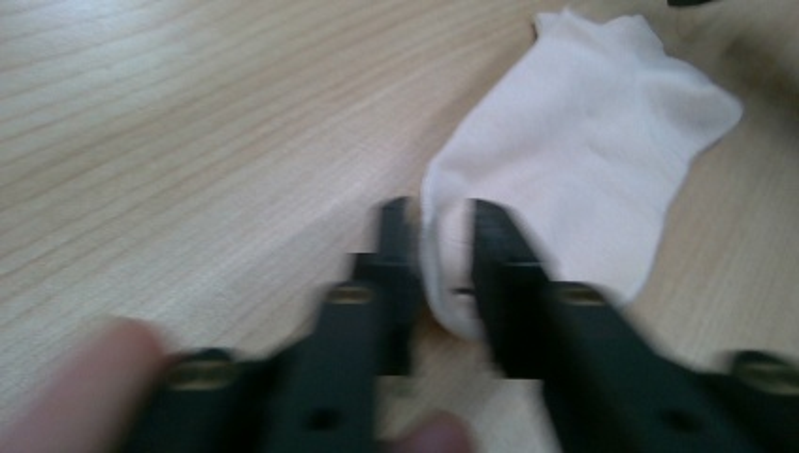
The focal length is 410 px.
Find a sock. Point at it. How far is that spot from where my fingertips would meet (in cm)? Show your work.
Where the fingertips would meet: pixel (434, 253), depth ≈ 11.4 cm
Sock: pixel (583, 142), depth ≈ 14.8 cm
Forward = object depth − fingertip depth = 14.8 − 11.4 = 3.4 cm
Right of the fingertips ≈ 5.7 cm
Down from the fingertips ≈ -3.8 cm
Straight-line distance = √(forward² + right² + down²) = √(3.4² + 5.7² + (-3.8)²) = 7.6 cm
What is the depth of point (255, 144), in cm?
11.6
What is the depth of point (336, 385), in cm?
5.3
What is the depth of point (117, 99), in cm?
11.0
